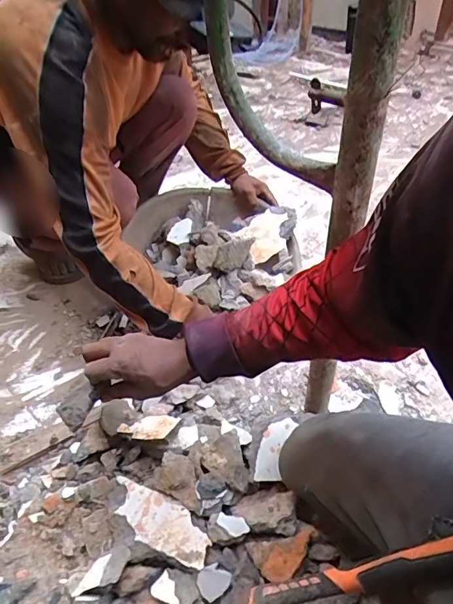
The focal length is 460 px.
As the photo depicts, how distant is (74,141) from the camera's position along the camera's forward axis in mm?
704

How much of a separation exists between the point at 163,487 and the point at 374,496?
0.966 feet

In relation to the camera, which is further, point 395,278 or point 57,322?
point 57,322

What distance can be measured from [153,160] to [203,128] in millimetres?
149

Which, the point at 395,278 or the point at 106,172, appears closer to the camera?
the point at 395,278

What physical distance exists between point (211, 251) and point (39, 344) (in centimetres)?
41.5

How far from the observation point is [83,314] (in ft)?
3.382

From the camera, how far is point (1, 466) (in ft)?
2.461

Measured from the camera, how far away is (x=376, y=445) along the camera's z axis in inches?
22.27

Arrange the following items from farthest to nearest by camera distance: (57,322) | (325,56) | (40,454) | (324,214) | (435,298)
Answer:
(325,56)
(324,214)
(57,322)
(40,454)
(435,298)

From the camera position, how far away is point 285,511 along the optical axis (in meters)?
0.668

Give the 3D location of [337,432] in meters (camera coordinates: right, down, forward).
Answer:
(0.146, 0.171, 0.607)

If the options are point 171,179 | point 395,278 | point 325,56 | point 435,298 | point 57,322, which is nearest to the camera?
point 435,298

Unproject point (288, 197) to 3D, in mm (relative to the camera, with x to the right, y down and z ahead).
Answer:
(182, -307, 1357)

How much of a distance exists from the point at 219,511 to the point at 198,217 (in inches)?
27.03

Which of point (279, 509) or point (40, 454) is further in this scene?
point (40, 454)

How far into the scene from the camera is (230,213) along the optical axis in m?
1.137

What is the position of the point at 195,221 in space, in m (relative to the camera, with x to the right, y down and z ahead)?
(-0.075, -0.195, 1.116)

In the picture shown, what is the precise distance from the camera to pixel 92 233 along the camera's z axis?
772 mm

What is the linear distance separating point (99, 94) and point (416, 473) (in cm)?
73.2

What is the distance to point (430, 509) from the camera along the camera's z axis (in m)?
0.499

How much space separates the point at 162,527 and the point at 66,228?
18.92 inches

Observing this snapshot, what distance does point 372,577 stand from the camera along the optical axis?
1.629ft
